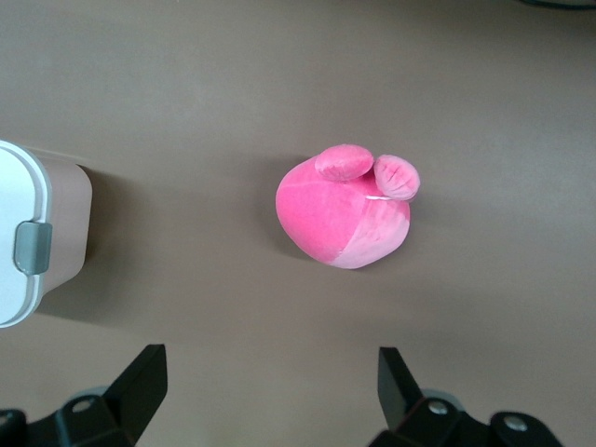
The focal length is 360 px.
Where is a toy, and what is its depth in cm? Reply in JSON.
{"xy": [342, 207], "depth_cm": 42.5}
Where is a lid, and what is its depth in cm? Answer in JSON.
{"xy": [25, 188], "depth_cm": 42.6}
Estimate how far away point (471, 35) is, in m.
0.526
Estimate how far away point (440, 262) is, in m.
0.577
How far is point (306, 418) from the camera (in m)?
0.624
